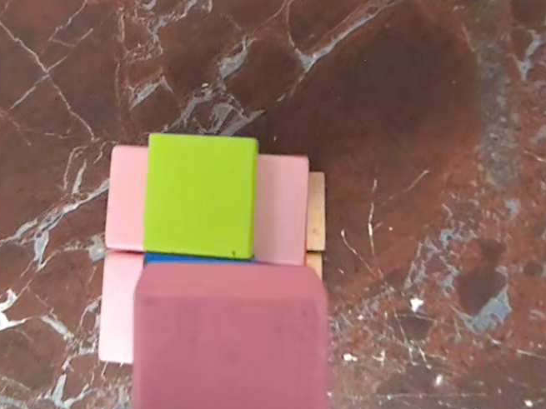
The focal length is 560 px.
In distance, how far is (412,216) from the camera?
21.2cm

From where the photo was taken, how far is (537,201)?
0.690ft

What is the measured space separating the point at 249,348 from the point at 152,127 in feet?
0.463

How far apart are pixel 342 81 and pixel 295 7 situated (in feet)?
0.104

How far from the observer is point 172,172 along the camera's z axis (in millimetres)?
154

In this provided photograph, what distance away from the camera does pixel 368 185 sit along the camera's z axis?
8.34 inches

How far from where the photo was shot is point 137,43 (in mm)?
211

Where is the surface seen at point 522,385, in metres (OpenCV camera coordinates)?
(0.084, 0.056, 0.213)

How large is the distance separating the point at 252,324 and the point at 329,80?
14.0 cm

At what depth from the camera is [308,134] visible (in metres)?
0.211

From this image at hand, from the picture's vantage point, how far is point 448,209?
0.693 ft

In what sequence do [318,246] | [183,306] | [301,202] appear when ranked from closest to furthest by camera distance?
[183,306] → [301,202] → [318,246]

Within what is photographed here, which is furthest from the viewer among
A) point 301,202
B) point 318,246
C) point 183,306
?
point 318,246

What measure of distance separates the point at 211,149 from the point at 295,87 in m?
0.068

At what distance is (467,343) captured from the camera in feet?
0.699

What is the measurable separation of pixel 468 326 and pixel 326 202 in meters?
0.063

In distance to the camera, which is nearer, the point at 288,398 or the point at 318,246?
the point at 288,398

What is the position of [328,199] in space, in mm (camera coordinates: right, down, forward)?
(19, -3, 212)

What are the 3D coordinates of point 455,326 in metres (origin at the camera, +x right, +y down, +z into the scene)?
(0.063, 0.038, 0.213)

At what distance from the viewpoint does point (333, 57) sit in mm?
210

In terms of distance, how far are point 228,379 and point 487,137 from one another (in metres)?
0.155

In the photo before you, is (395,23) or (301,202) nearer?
(301,202)

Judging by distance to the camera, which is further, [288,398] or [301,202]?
[301,202]
